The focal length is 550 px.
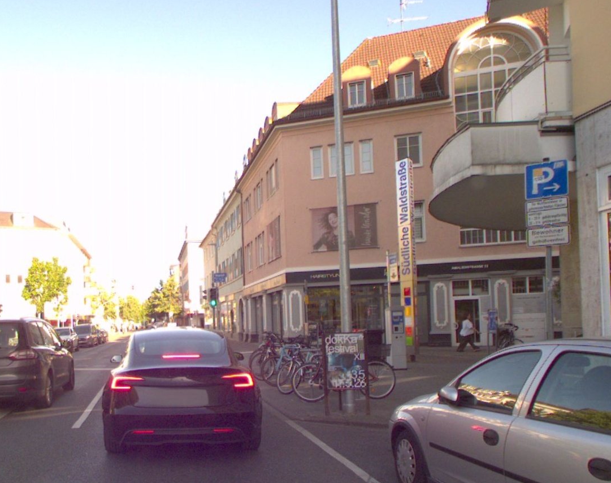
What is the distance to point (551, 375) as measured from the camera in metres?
3.65

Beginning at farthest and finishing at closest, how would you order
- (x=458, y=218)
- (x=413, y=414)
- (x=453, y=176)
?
1. (x=458, y=218)
2. (x=453, y=176)
3. (x=413, y=414)

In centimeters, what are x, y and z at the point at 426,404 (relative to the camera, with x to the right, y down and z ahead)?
(92, 132, 476)

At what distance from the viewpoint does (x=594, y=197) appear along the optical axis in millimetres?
9893

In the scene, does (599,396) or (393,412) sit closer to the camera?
(599,396)

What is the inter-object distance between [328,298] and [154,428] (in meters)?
22.9

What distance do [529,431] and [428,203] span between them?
29.0ft

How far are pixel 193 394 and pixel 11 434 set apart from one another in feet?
10.6

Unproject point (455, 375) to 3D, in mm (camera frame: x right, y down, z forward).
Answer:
(1067, 1027, 4548)

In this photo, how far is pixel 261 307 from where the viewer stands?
35.4m

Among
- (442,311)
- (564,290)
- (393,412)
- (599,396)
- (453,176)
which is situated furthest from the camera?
(442,311)

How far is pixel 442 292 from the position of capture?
2735cm

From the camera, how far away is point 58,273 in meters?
49.5

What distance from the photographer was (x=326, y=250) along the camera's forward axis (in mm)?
28133

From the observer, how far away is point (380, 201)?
28.2 meters

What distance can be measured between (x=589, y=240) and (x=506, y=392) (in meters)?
6.67

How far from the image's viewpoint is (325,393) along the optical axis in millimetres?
10168

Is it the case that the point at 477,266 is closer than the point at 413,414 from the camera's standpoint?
No

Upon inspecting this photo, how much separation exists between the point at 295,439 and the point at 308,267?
21.1 m

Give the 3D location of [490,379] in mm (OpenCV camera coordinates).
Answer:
(1184, 942, 4119)

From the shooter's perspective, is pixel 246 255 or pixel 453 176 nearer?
pixel 453 176

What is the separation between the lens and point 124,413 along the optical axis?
540 centimetres

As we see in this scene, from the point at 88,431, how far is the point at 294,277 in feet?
69.1
